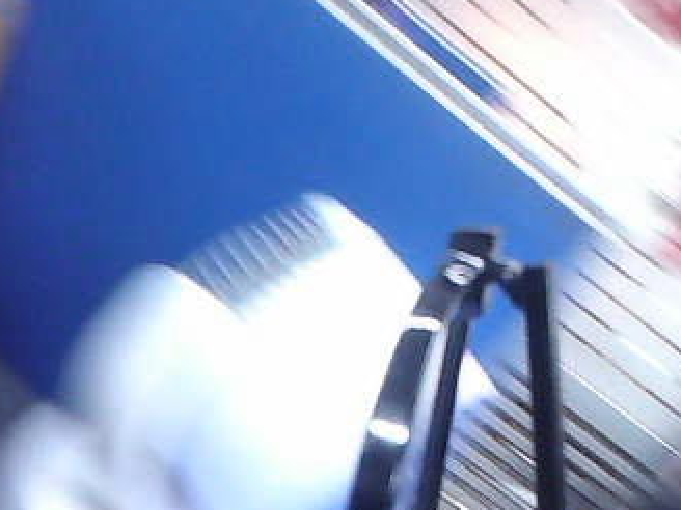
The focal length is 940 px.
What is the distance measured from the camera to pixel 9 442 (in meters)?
0.684

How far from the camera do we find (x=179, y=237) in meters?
0.720

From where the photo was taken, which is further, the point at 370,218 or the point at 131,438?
the point at 370,218

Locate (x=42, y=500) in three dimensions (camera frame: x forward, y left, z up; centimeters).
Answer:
(60.8, 18.6, -15.5)

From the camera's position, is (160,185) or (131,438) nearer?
(131,438)

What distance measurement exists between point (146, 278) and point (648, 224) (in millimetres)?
1248

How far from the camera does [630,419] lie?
1808 millimetres

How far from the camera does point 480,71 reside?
172.7cm

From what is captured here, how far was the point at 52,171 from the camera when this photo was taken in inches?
28.40

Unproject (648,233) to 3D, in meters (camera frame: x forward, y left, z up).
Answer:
(1.742, -0.583, 0.042)

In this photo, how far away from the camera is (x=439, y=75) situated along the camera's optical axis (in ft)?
2.241

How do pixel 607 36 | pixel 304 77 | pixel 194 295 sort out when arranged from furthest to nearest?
pixel 607 36
pixel 304 77
pixel 194 295

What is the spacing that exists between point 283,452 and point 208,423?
0.048m

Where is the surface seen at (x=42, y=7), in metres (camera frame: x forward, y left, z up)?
(0.698, 0.208, 0.174)

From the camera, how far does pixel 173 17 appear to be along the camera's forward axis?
2.260 ft

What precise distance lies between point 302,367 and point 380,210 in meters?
0.200

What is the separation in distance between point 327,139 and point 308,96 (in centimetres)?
3.3

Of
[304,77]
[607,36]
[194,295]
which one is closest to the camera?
[194,295]

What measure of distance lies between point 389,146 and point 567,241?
15.0 centimetres

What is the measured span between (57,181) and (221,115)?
0.435 feet

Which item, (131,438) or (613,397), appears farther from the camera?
(613,397)

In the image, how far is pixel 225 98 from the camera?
2.284 ft

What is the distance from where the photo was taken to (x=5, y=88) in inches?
28.06
